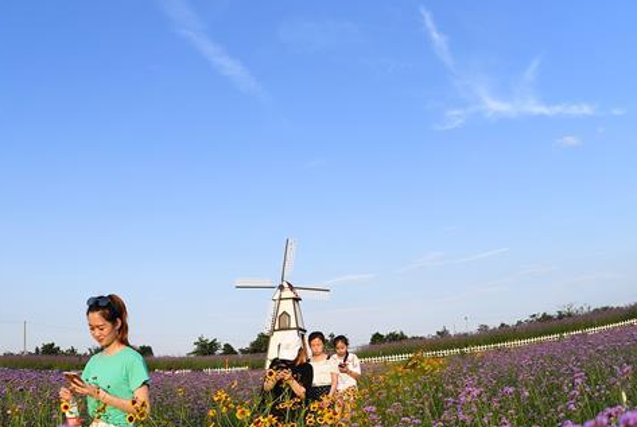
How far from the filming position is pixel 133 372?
464 centimetres

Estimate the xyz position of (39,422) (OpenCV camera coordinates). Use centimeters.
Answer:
(-261, 197, 611)

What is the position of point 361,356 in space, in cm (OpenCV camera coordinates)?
(165, 589, 2876)

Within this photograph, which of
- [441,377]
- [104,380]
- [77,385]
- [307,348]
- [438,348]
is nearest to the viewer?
[77,385]

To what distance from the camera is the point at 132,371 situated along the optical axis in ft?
15.2

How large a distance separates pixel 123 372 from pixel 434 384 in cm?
650

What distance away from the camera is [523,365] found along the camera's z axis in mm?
10292

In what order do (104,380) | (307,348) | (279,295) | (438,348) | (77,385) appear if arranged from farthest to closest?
(438,348) > (279,295) > (307,348) > (104,380) > (77,385)

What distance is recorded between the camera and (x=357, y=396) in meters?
8.39

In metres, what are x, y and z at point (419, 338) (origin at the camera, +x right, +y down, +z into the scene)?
(4.44, 5.76, 32.44)

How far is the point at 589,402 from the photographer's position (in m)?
6.37

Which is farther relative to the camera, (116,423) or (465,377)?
(465,377)

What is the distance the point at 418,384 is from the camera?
9.74m

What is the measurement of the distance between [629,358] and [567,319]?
67.8 feet

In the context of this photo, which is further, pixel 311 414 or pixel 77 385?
pixel 311 414

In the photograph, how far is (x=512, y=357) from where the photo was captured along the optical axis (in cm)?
1317

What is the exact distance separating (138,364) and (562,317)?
28242 millimetres

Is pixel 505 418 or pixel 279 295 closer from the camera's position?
pixel 505 418

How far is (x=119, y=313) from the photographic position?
4889 mm

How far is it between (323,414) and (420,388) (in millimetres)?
3522

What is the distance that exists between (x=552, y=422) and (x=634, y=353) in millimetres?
3597

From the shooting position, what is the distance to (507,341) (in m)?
25.5

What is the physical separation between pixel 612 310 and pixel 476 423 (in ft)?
80.9
